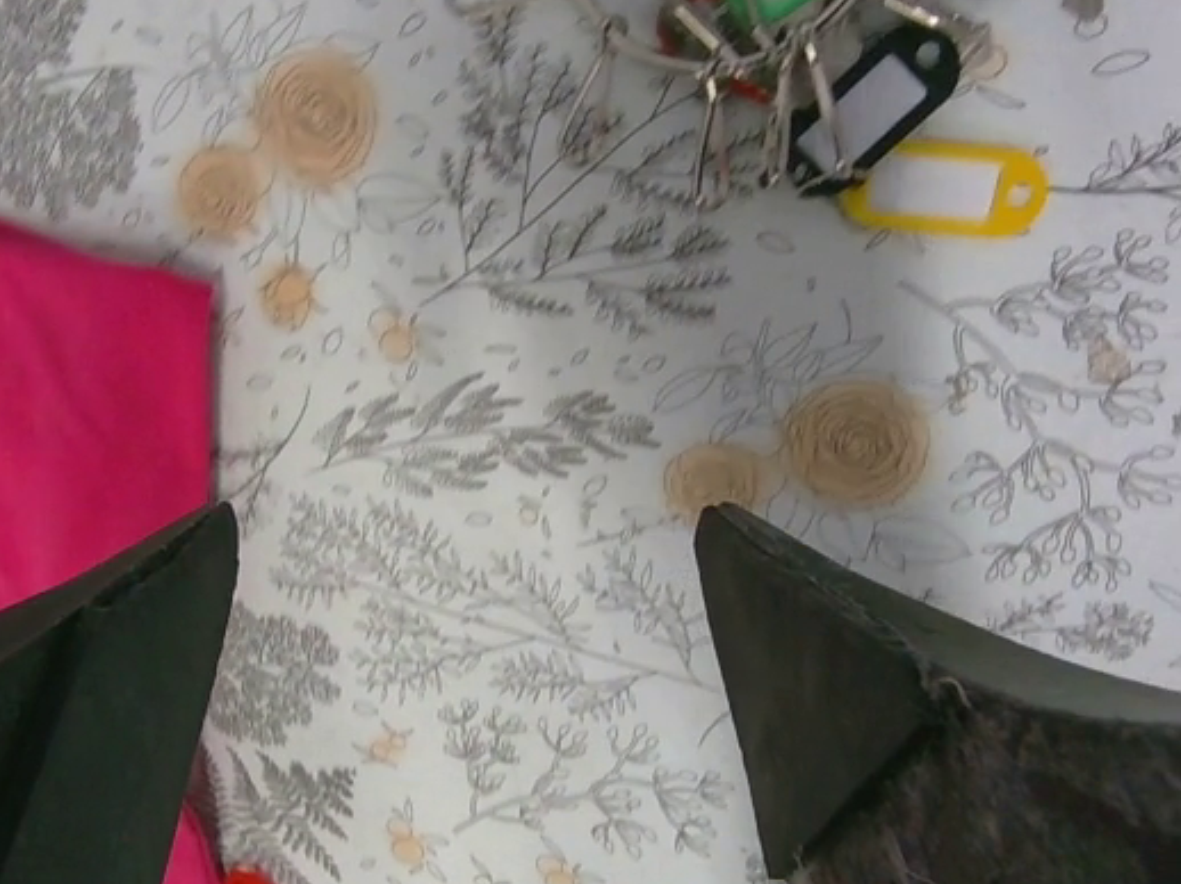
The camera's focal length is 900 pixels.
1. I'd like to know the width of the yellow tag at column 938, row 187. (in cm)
2.3 cm
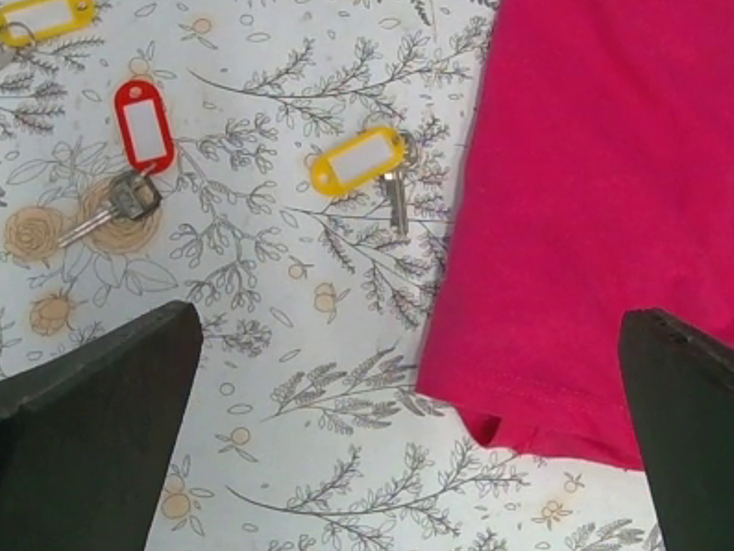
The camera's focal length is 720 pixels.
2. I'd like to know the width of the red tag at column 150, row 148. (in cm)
2.2 cm
